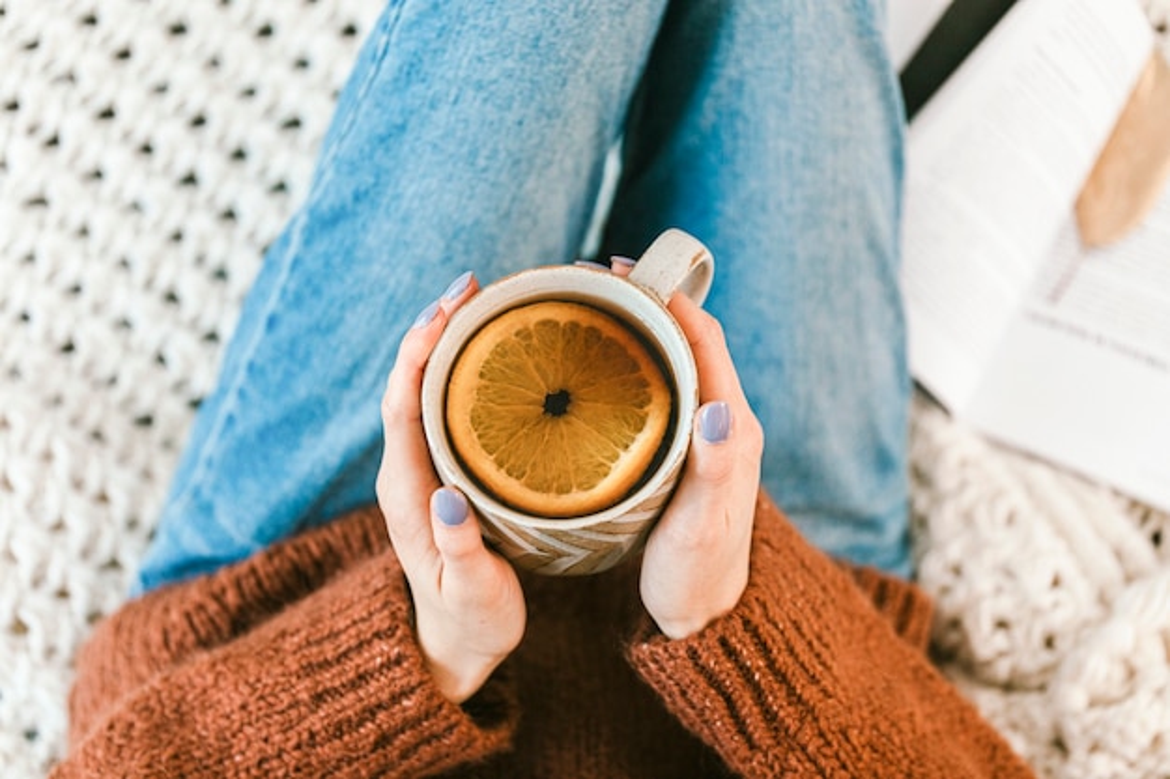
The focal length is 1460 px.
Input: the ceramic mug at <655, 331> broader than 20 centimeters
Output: No.
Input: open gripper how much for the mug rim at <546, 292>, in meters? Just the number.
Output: 0.088
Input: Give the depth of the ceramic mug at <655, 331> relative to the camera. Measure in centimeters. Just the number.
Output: 46.8
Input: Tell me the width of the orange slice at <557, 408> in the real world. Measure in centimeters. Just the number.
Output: 6.9
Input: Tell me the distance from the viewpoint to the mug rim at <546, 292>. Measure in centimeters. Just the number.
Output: 47.1
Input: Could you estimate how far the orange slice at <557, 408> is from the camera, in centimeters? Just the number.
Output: 46.2
